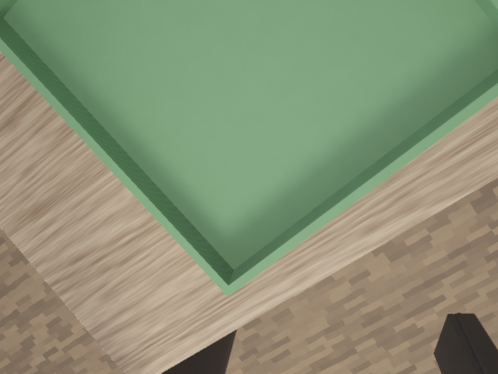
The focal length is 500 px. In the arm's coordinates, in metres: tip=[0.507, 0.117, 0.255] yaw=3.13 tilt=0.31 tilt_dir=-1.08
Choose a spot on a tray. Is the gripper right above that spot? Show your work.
Tray: pixel (259, 102)
Going straight down, the gripper lands at: (272, 124)
Gap right in the picture: about -0.009 m
Gap up in the picture: about 0.015 m
Picture right, in the arm's axes = (cos(yaw), sin(yaw)) = (cos(3.13), sin(3.13)) = (-1.000, 0.012)
Picture up, in the arm's axes = (-sin(yaw), cos(yaw)) = (-0.012, -1.000)
Move = gap right * picture right + gap up * picture up = -0.009 * (-1.000, 0.012) + 0.015 * (-0.012, -1.000) = (0.009, -0.015) m
Target = tip + move = (0.507, 0.117) + (0.009, -0.015) = (0.516, 0.102) m
Distance to move = sqrt(0.009^2 + (-0.015)^2) = 0.017 m
Lined up (within 0.02 m)? 0.017 < 0.02, so yes
